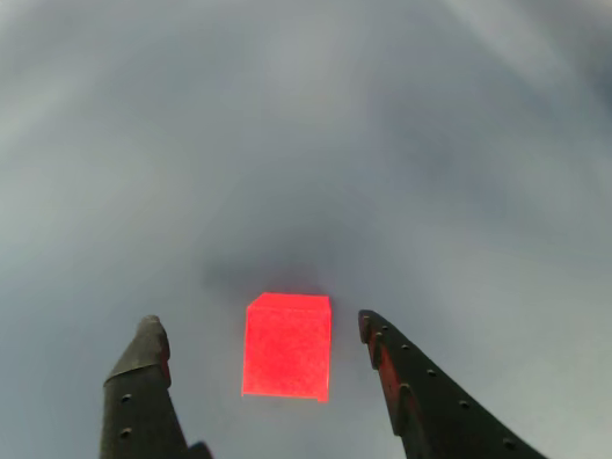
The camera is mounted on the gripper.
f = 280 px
How far is it from the spot at pixel (428, 276) over to the spot at pixel (585, 304) in cm?
Roughly 9.4 centimeters in a straight line.
Tell me the distance from the viewpoint to the spot at pixel (546, 162). Report lengths in cm.
Close to 17.6 centimeters.
depth from camera for the spot at pixel (585, 304)
Report lengths in cm.
Looks like 16.6 centimeters.
How far from the camera would you say the spot at pixel (42, 266) is in cm?
It's roughly 17.0 centimeters from the lens.
